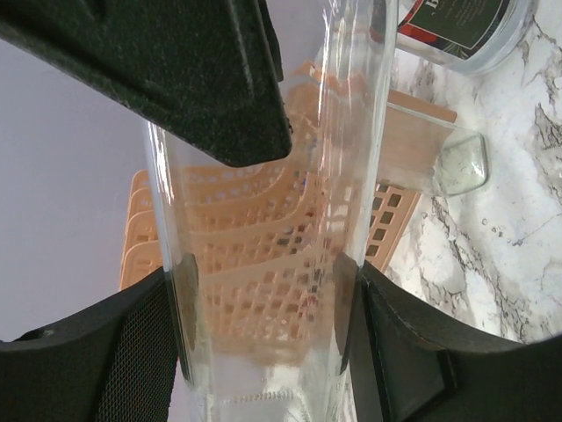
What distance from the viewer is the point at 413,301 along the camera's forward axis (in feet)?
0.315

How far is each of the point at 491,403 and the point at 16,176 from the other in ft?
2.406

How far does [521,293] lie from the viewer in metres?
0.287

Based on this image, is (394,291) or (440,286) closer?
(394,291)

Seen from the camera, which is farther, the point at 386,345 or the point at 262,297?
the point at 262,297

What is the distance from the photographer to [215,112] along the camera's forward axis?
0.067 metres

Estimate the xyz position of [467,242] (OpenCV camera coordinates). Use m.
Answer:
(0.168, 0.028, 0.339)

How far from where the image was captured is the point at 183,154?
91 millimetres

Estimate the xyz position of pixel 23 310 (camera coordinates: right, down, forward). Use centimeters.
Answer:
(-38.1, 14.7, 55.9)

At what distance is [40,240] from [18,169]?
0.126 metres

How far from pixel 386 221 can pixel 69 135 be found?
1.875ft

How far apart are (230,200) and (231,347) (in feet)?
0.153

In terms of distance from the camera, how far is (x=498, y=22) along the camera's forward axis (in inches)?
11.93

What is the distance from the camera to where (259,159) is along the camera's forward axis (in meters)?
0.074

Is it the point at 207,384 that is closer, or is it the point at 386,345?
the point at 386,345

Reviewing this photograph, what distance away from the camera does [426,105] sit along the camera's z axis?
360 millimetres

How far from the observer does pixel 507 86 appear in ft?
1.065
